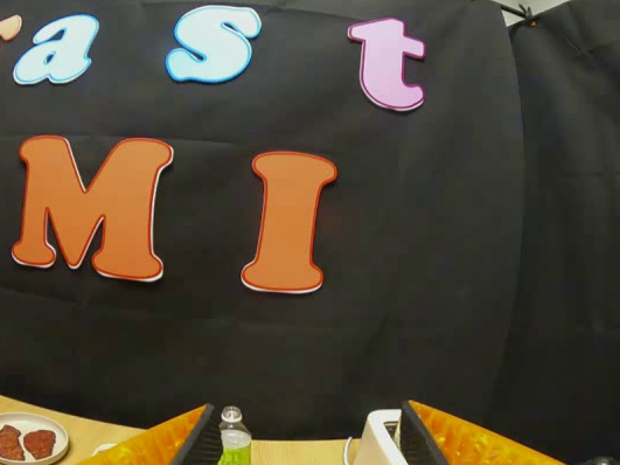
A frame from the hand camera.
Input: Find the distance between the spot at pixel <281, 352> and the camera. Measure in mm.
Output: 761 mm
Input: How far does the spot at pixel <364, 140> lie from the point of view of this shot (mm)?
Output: 813 mm
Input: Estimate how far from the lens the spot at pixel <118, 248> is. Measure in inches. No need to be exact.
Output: 27 in
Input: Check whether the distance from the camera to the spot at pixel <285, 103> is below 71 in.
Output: yes
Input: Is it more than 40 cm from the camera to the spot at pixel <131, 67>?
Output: yes
